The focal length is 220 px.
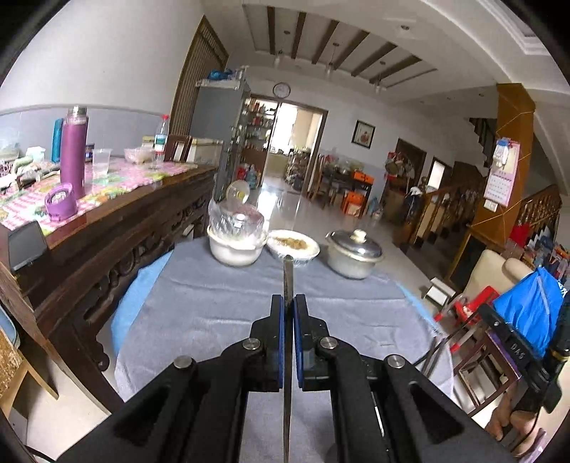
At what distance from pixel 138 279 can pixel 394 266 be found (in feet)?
8.780

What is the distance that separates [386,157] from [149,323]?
541.1 centimetres

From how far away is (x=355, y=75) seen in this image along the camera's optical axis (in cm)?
301.3

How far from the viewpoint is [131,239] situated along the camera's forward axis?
15.91 inches

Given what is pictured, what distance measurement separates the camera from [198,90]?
2323 mm

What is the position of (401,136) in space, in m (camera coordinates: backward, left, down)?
(-4.257, -2.819, -2.590)

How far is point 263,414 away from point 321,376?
295 millimetres

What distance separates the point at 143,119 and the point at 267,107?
329.6 cm

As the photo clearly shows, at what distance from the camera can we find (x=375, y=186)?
4.779 metres

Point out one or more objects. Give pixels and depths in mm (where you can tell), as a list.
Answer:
- metal pot [352, 254]: 665 mm
- flat utensil handle [287, 281]
- dark carved sideboard [118, 228]: 340 mm
- grey cloth [221, 306]: 461 mm
- white bowl [235, 249]: 578 mm

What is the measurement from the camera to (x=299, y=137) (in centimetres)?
459.0

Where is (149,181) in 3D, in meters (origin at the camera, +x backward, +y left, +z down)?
(-0.509, 0.376, -0.176)

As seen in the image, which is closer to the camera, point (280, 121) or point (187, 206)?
point (187, 206)

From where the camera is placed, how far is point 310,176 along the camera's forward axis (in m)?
4.734

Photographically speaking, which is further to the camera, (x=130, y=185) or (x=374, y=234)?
(x=374, y=234)

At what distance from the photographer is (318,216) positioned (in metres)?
3.616

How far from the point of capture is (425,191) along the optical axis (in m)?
2.801

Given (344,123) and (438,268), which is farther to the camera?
(344,123)
